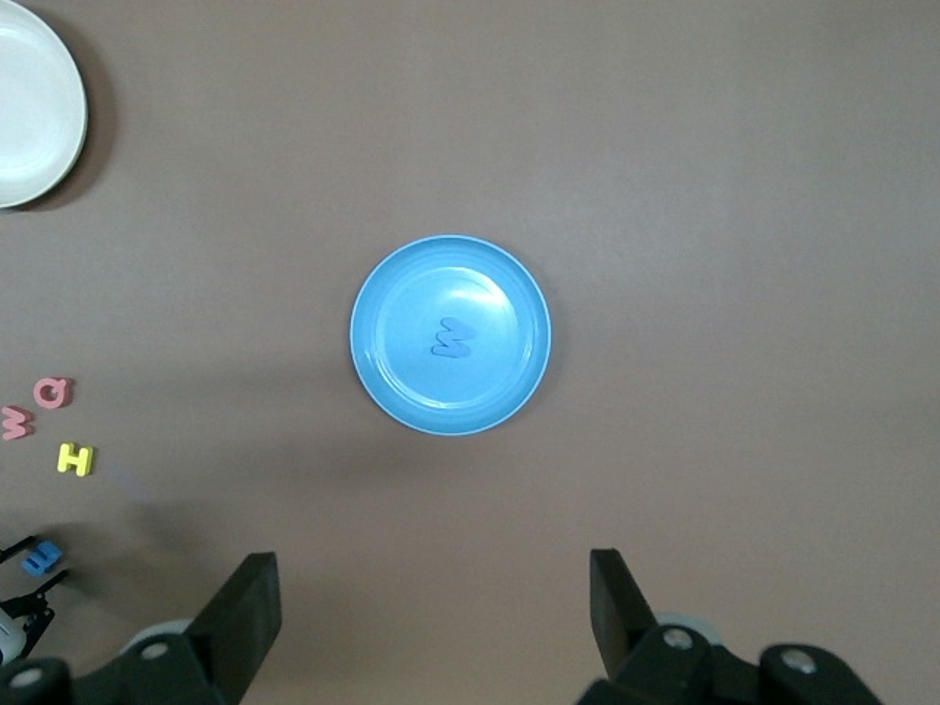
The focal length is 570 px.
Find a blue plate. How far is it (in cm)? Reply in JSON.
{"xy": [387, 375], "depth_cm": 57.6}
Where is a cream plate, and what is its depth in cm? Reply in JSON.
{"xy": [31, 103], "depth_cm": 55.8}
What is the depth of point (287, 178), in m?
0.57
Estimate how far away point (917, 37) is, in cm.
54.3
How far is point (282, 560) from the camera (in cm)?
61.2
